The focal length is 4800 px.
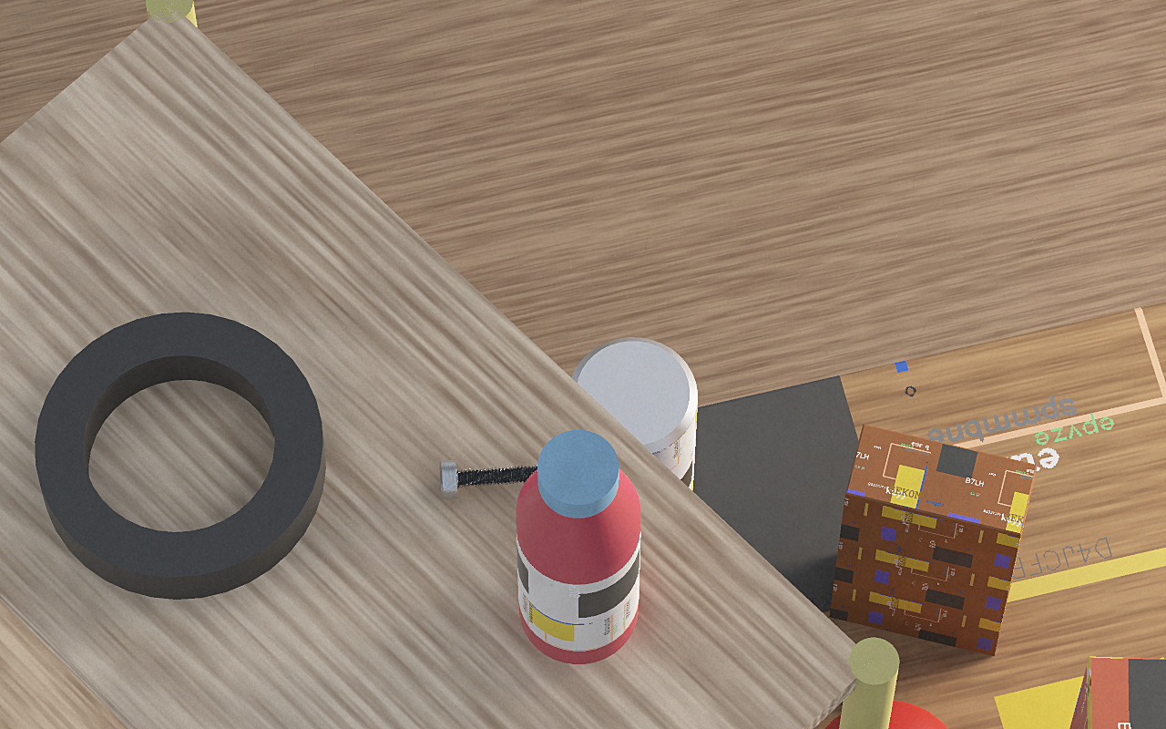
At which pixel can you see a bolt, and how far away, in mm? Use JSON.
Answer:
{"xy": [478, 477], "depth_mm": 1911}

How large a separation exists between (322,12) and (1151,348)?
973mm

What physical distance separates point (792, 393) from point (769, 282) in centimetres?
73.5

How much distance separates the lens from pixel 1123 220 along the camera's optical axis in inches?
130.88

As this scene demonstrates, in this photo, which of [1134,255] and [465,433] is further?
[1134,255]

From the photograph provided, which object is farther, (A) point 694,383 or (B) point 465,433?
(A) point 694,383

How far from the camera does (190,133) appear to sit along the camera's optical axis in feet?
6.511

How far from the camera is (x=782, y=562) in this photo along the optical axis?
8.315 feet

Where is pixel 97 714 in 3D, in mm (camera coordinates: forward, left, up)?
(2183, 220, -159)

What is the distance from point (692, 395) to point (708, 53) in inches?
38.00

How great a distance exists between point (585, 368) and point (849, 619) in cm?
20.3

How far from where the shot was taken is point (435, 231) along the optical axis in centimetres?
332.1

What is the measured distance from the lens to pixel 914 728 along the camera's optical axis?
2420 millimetres

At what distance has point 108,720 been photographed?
218.2cm

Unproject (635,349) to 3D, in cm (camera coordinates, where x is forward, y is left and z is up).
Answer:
(245.1, -2.7, 0.8)

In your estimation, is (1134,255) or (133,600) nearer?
(133,600)

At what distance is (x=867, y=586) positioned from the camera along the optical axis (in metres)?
2.469

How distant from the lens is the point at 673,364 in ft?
8.029
